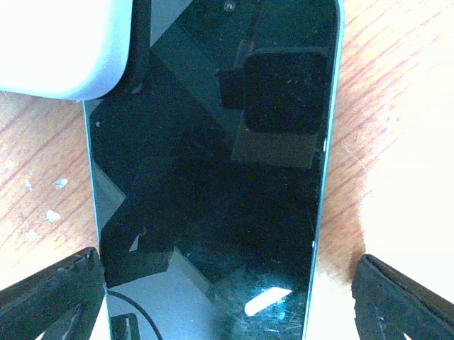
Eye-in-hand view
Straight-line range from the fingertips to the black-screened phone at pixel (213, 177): 34 millimeters.
